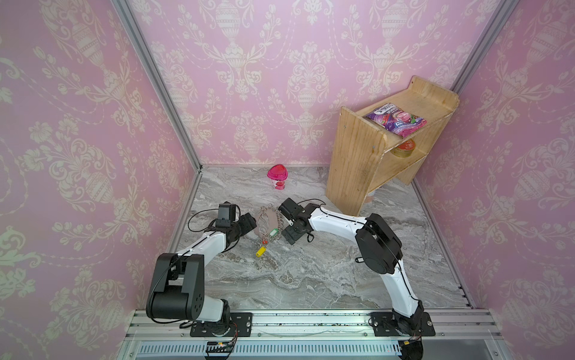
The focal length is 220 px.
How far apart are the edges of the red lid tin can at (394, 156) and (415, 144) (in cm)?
10.1
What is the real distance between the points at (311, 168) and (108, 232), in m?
0.897
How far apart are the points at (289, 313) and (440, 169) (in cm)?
91.3
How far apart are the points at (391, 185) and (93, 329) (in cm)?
125.6
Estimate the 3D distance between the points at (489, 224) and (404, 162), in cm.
36.3
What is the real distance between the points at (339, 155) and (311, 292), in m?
0.523
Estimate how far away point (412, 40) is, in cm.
80.0
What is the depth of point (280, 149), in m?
1.186
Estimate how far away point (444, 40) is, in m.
0.798
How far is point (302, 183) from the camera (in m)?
1.162
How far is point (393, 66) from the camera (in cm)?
86.4
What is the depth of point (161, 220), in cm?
94.1
